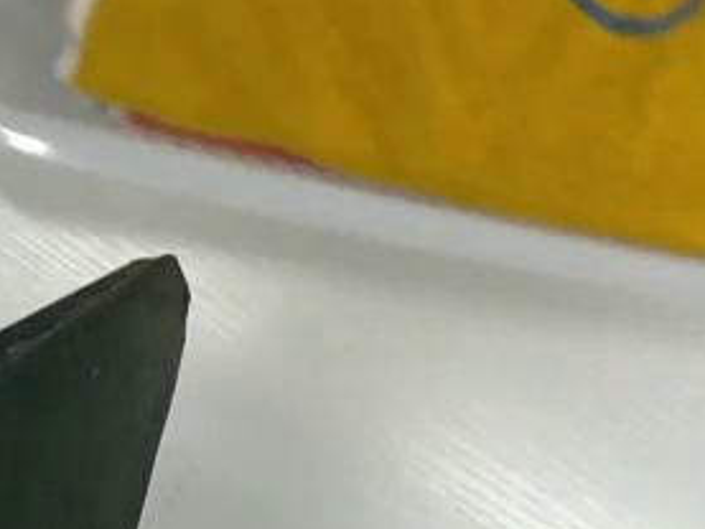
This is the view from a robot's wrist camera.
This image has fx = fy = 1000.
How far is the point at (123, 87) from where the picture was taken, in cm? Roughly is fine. Around 29 centimetres
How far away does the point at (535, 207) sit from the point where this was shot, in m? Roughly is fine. Around 0.32 metres
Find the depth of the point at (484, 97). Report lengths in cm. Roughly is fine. Around 31 centimetres
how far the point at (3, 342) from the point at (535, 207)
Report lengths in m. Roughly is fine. Around 0.22 metres
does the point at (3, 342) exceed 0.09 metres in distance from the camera Yes
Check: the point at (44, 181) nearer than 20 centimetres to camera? No
